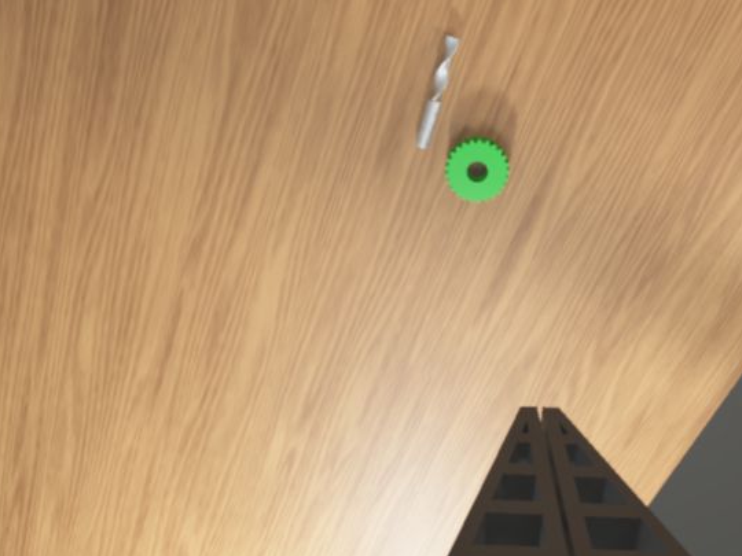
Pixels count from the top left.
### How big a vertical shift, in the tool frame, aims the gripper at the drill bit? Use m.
Up: 0.02 meters.

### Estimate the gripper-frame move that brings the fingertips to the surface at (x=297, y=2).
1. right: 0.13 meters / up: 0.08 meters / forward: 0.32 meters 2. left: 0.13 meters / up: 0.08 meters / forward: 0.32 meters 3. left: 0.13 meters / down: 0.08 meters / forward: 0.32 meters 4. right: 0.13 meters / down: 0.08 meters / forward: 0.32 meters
2

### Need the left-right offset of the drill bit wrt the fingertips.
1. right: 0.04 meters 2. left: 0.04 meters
2

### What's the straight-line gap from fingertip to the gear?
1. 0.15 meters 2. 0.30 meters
2

